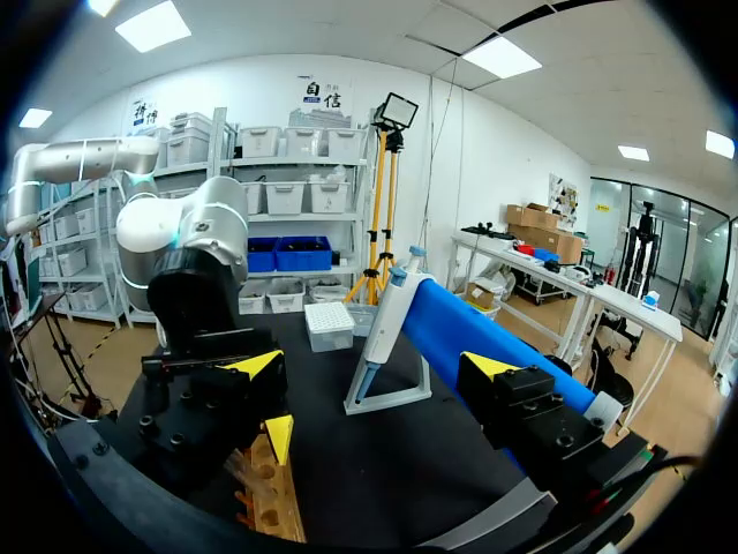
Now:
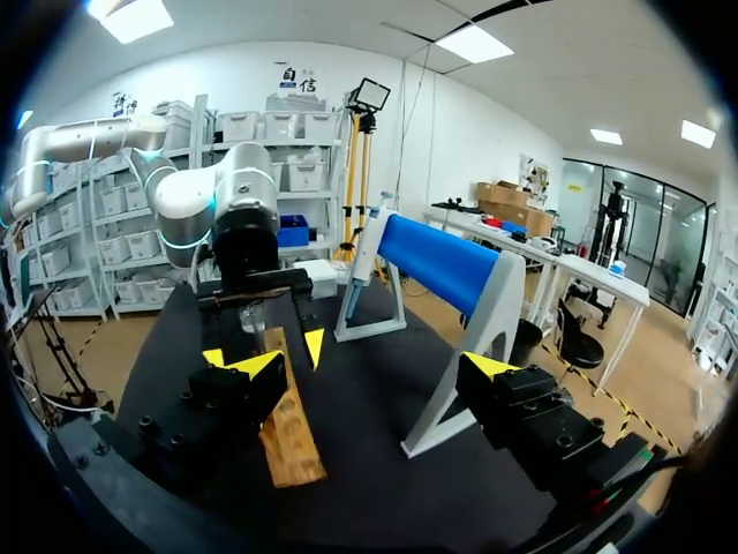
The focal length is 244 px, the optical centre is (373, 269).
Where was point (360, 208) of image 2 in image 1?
[386, 232]
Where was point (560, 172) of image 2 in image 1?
[589, 192]
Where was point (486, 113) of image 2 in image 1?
[514, 131]
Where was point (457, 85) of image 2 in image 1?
[485, 102]
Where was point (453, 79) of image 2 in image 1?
[481, 95]
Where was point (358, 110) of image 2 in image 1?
[384, 127]
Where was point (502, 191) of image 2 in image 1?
[532, 213]
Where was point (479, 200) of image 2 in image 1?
[509, 223]
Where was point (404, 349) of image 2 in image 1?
[427, 425]
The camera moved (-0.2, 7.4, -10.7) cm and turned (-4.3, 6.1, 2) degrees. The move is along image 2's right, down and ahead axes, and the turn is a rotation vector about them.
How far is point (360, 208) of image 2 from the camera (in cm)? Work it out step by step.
Match in image 1: (386, 232)
Lens distortion: small
Without the rotation = (386, 232) rotated by (4.3, -6.1, -2) degrees = (358, 213)
Disparity in y = 213 − 208 = 5 px, too small to triangulate
Estimated depth ≈ 209.0 cm
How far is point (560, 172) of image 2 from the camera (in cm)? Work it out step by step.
Match in image 1: (589, 192)
Lens distortion: too large to triangulate
Estimated depth ≈ 407.6 cm
